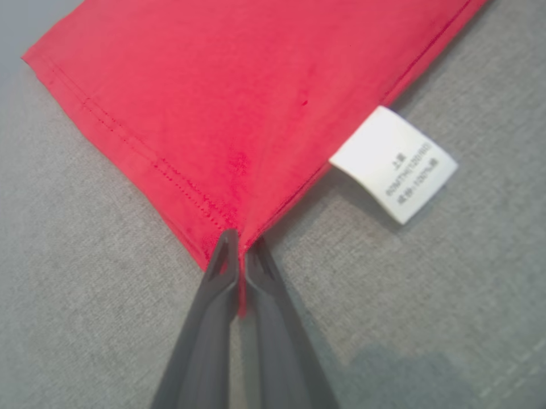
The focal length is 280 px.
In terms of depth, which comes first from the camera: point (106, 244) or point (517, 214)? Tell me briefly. Point (517, 214) sits closer.
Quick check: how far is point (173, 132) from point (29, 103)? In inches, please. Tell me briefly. I'd say 6.7 in.
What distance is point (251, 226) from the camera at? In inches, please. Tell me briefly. Roughly 4.0 in from the viewpoint.
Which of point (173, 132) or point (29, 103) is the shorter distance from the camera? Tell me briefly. Point (173, 132) is closer to the camera.
